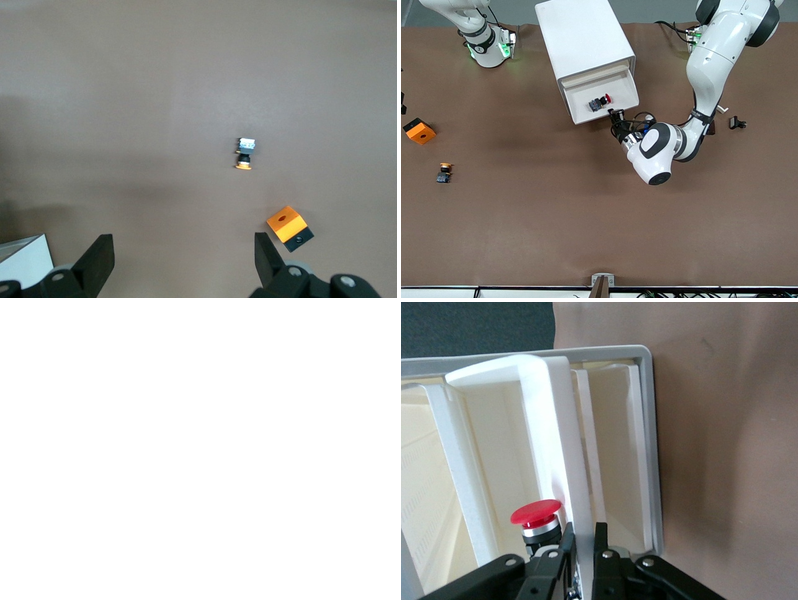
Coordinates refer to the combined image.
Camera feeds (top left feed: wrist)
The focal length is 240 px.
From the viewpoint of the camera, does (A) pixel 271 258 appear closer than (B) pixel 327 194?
Yes

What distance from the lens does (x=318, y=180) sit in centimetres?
62.8

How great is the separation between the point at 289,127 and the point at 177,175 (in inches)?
12.26

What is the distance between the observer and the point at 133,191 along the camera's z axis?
624mm

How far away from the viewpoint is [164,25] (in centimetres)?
58.5

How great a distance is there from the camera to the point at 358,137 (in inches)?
24.29

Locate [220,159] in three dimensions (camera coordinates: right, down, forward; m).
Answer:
(0.053, 0.025, 0.619)

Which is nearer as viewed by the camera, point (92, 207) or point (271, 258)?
point (271, 258)

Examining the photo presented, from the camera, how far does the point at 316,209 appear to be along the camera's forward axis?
0.64 m

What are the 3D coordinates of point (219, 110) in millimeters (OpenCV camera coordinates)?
(49, -99, 606)

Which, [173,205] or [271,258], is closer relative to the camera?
[271,258]

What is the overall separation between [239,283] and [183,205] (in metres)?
0.27

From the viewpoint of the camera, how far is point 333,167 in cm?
62.4

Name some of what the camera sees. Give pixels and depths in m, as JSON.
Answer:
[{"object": "orange cube", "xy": [290, 226], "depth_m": 0.560}]

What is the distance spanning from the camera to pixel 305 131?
614mm

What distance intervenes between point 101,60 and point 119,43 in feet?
0.20

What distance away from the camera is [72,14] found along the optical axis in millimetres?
580

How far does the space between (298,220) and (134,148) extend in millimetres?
436
